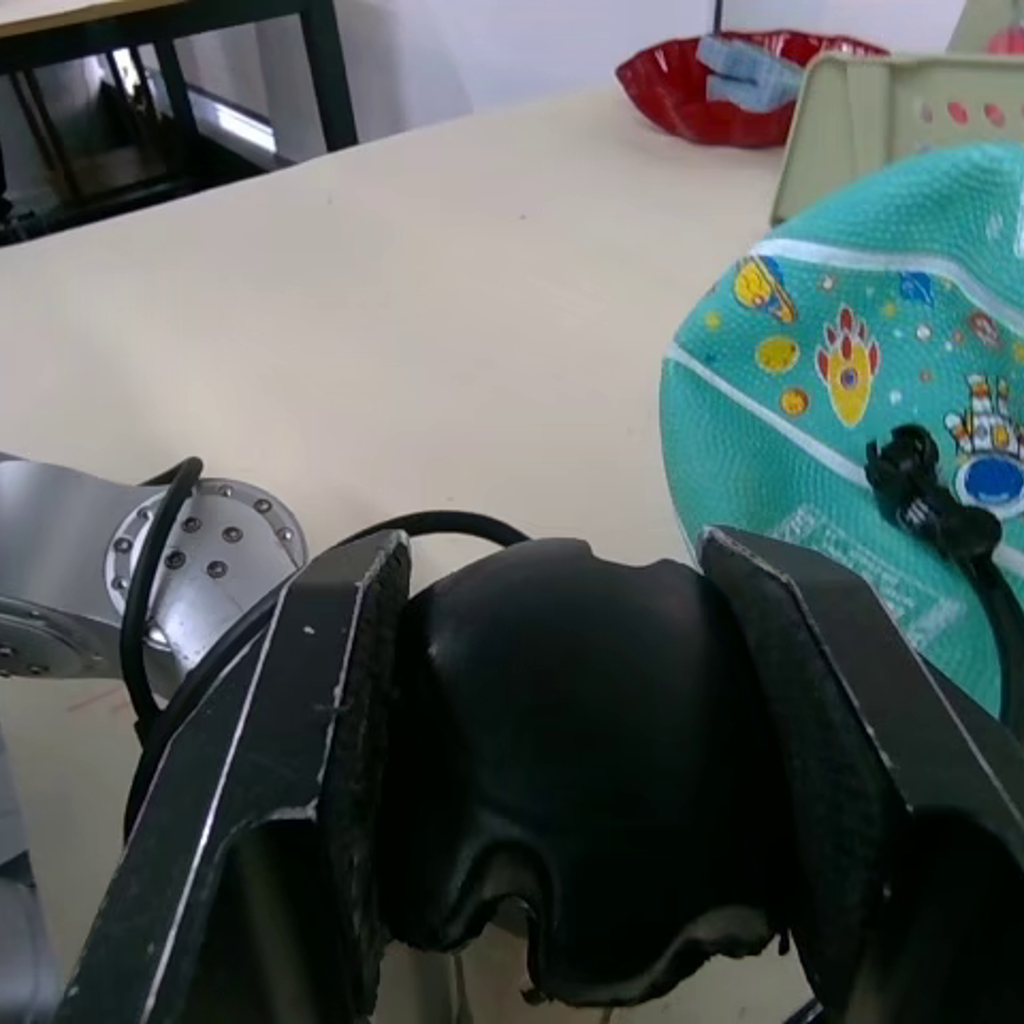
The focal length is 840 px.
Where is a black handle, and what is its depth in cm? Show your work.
Location: (568, 790)
Edges: (389, 769), (784, 779)
Size in pixels = √((784 - 389)² + (779 - 769)²) = 395 px
True size ≈ 3.5 cm
Distance from the camera = focal length · true size / size in pixels = 840 · 3.5 / 395 = 7.4 cm
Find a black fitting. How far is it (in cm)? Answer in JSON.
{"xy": [918, 472], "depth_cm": 20.9}
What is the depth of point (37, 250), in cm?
64.4
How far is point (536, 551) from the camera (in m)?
0.089
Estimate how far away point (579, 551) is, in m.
0.090
